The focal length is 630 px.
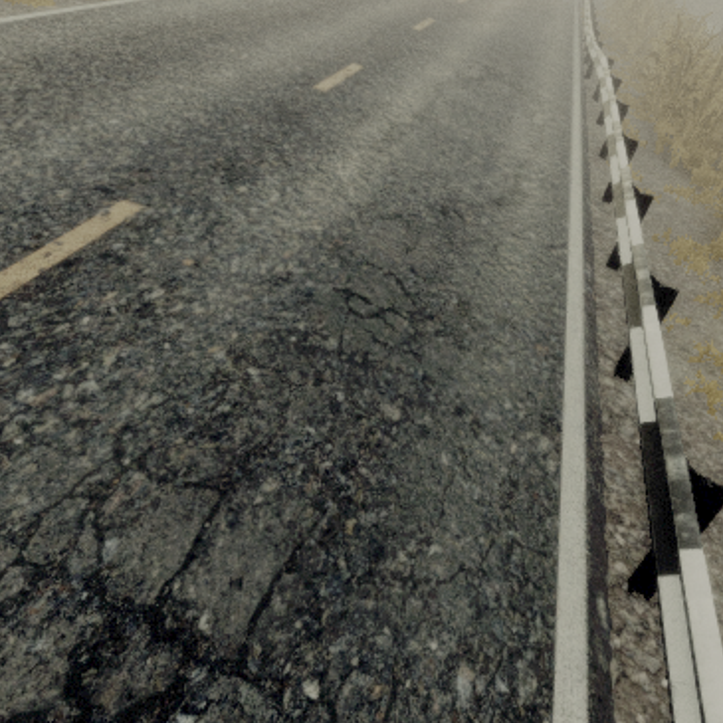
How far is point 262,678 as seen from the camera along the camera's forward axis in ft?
8.86

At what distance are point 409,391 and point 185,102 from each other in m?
4.59

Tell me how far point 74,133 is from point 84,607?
4.44 meters

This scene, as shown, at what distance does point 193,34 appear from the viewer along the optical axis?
8.89 m

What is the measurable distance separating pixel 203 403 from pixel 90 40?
6317mm

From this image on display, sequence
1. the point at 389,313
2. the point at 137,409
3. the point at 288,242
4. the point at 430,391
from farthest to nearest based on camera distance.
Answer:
the point at 288,242
the point at 389,313
the point at 430,391
the point at 137,409

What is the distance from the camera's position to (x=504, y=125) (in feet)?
29.7

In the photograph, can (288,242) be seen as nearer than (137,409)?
No

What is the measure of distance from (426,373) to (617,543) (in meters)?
1.58

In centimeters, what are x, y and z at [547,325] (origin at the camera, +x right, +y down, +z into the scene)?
(158, -31, 517)

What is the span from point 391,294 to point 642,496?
2.31 meters

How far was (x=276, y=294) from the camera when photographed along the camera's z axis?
4567mm

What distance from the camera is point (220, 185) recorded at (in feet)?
18.3

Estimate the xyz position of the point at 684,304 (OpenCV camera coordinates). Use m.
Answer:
(3.48, -0.62, 6.38)

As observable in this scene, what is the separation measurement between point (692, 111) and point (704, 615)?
10731 mm

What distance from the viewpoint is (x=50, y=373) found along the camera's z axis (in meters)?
3.62

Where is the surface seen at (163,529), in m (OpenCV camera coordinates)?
(-0.85, 0.73, 3.07)

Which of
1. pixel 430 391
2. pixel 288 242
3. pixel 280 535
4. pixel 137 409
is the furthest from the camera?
pixel 288 242

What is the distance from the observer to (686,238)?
7.83m

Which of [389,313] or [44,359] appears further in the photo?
[389,313]

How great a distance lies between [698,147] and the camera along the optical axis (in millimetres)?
10242

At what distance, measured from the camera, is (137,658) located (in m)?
2.67

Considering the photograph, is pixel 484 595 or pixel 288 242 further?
pixel 288 242
